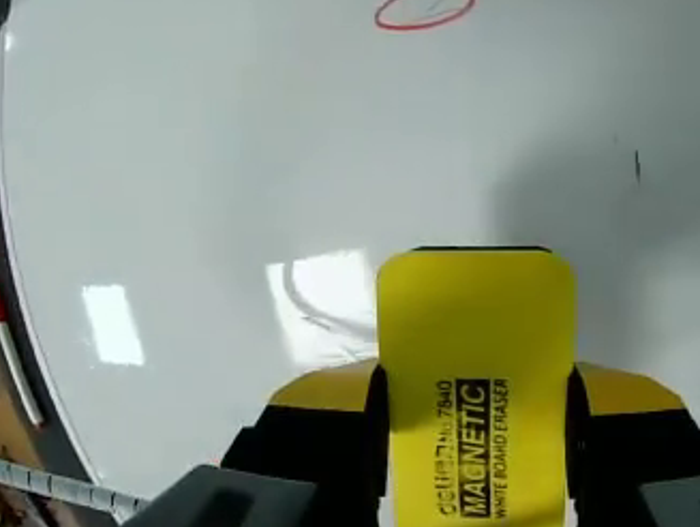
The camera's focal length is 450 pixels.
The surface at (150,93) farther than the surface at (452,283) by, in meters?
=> ~0.124 m
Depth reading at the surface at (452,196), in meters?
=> ~0.176 m
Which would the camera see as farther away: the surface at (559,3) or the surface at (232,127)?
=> the surface at (232,127)
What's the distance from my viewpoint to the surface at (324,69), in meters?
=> ~0.184 m
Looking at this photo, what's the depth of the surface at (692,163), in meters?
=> ~0.139 m
